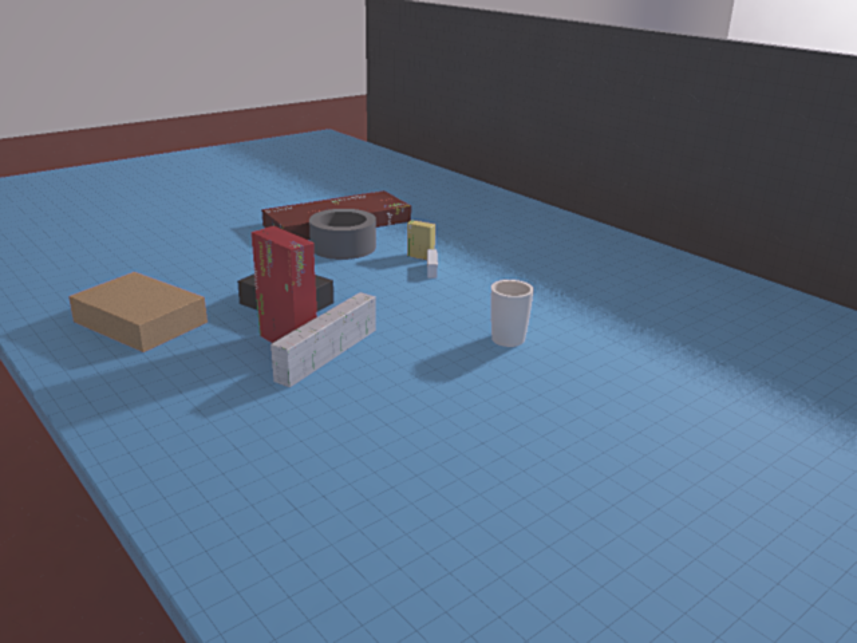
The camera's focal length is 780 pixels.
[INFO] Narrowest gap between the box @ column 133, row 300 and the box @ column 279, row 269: 3.2 inches
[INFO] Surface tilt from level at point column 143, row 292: 0 degrees
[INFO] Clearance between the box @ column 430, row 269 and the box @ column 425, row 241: 0.4 inches
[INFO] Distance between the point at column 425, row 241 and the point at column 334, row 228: 5.6 inches
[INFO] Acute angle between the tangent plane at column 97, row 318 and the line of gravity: 0 degrees
